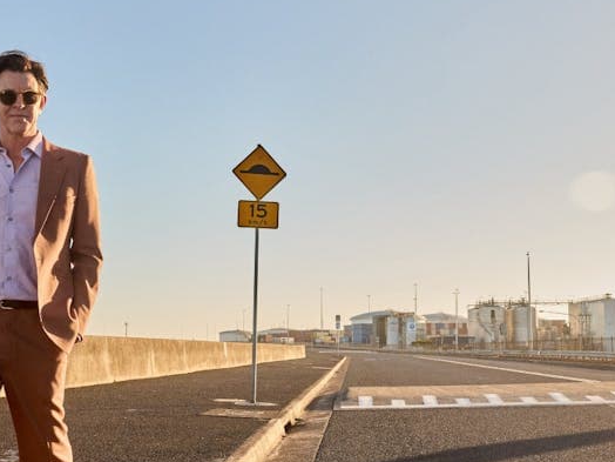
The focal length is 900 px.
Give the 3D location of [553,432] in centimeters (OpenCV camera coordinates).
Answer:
(266, 218, 993)

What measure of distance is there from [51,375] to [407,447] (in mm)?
5870

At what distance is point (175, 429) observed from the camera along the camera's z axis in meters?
8.93

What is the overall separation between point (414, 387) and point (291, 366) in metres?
14.0

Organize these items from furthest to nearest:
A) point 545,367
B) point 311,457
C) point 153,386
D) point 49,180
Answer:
1. point 545,367
2. point 153,386
3. point 311,457
4. point 49,180

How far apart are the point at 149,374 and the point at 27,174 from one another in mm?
17125

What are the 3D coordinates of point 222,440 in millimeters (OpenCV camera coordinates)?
(-764, 1867, 8056)

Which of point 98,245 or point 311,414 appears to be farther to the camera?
point 311,414

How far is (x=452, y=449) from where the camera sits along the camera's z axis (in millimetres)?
8410

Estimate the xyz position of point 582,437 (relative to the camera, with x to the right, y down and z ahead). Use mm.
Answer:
(2804, 2109, 9368)

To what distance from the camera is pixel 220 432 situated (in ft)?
28.7

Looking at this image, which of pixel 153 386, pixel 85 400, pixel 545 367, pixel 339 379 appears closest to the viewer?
pixel 85 400

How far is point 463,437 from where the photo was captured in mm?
9369

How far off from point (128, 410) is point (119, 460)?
13.8ft

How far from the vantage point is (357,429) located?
1019 centimetres

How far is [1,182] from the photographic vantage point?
3345 mm

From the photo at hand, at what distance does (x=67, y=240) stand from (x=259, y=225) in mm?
9195

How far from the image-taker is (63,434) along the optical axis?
3305mm

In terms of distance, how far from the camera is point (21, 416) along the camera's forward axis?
3243 millimetres

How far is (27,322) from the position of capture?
10.4 ft

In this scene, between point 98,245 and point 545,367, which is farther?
point 545,367

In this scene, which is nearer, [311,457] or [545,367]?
[311,457]

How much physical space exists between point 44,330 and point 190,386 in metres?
13.5
